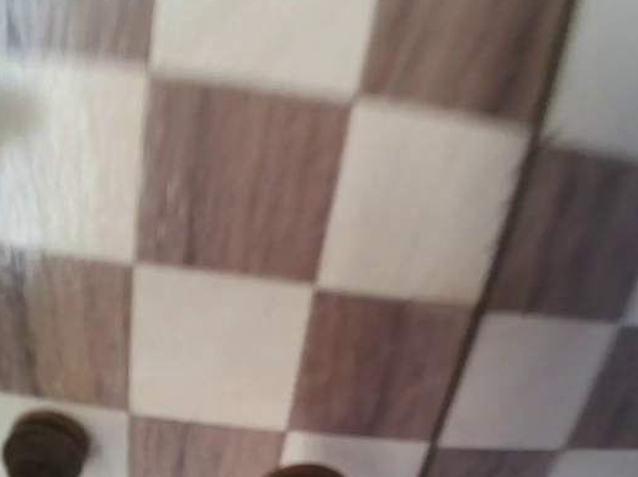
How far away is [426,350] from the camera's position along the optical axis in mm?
110

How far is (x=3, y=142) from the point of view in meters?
0.089

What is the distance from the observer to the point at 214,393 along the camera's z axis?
110 millimetres

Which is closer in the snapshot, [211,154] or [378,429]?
[211,154]

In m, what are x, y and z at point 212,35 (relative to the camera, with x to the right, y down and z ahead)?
(-0.015, -0.028, 0.085)

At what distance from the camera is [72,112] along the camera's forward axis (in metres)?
0.088

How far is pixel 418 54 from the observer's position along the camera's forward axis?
0.088 metres

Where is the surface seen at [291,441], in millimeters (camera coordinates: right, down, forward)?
(-5, 39, 116)

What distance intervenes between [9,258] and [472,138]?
7.6 centimetres

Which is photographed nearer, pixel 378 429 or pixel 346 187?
pixel 346 187

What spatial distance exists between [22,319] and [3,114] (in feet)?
0.119

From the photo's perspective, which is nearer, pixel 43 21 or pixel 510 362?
pixel 43 21

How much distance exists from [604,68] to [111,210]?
0.079m

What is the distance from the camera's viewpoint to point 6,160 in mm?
90

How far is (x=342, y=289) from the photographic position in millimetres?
103

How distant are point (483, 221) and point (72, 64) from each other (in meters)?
0.067

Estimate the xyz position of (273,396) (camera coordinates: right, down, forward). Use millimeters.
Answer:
(-8, 28, 111)

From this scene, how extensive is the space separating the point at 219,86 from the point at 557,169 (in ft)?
0.178

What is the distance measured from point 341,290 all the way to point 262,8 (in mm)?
46

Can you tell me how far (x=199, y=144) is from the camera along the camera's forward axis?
3.60 inches

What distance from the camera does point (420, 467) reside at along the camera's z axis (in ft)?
0.399
